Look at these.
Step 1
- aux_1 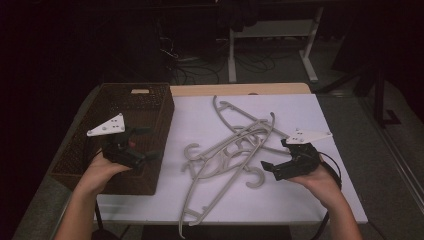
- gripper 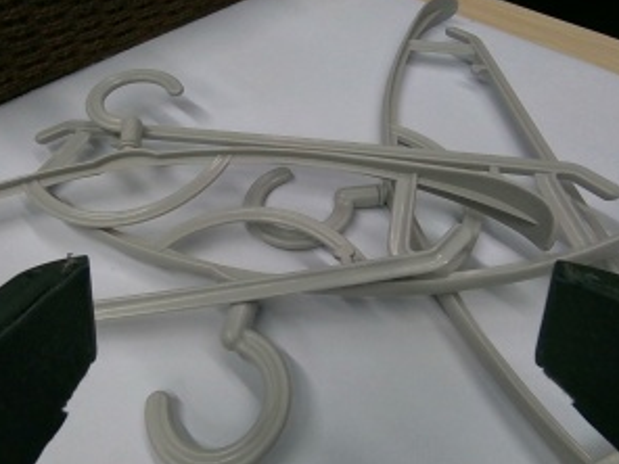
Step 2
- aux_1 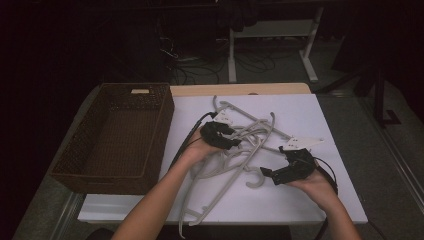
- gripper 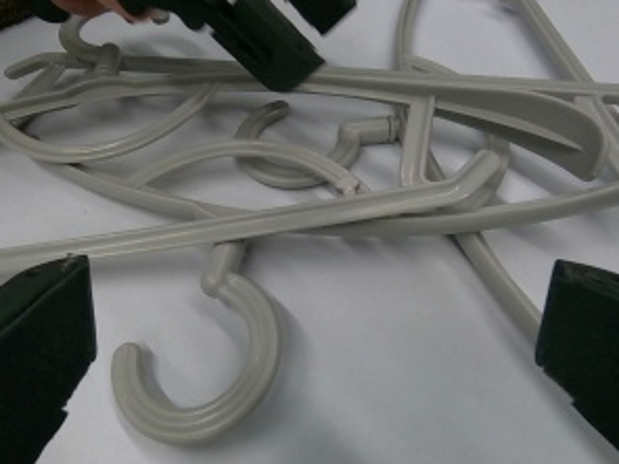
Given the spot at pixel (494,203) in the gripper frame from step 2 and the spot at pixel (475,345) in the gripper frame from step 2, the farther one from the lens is the spot at pixel (494,203) in the gripper frame from step 2.
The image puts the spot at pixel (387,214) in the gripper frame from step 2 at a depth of 18.5 cm.
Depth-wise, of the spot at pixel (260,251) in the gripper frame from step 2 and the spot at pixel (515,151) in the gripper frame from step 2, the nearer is the spot at pixel (260,251) in the gripper frame from step 2.
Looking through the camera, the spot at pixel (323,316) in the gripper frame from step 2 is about 18.3 cm away.
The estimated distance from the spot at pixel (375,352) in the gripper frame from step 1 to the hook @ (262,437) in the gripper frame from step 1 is 6.5 cm.
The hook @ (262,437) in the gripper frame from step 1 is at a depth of 19.0 cm.
